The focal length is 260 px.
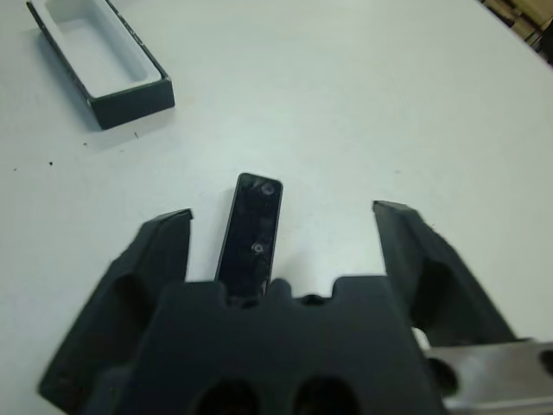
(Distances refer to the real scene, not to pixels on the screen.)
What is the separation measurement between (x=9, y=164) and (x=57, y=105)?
0.05 metres

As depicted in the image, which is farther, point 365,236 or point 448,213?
point 448,213

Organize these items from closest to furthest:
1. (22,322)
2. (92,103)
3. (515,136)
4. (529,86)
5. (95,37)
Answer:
(22,322) → (92,103) → (95,37) → (515,136) → (529,86)

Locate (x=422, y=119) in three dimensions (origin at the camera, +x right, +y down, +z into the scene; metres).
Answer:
(0.130, -0.096, 0.241)

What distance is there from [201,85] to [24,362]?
0.19 metres

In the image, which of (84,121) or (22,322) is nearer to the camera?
(22,322)

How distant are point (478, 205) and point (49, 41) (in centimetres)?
33.0

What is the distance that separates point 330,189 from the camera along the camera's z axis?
0.18 m

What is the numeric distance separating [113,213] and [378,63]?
0.28m

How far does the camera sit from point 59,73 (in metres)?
0.17

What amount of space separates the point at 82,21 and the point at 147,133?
0.11m

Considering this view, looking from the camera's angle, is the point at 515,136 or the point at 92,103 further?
the point at 515,136

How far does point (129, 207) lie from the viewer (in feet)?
0.47

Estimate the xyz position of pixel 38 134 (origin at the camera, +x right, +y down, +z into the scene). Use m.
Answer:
(-0.144, -0.051, 0.146)

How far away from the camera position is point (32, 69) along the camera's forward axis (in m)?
0.16

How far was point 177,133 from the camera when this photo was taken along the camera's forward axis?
171 millimetres

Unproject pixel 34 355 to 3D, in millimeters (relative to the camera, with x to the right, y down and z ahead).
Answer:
(-109, 58, 107)

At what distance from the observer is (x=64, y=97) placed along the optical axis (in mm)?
159

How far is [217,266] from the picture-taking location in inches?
5.29

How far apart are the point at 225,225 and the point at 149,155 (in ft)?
0.22

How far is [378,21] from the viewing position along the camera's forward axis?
11.72 inches

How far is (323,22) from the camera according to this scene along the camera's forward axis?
10.48 inches

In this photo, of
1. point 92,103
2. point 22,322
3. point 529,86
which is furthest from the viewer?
point 529,86
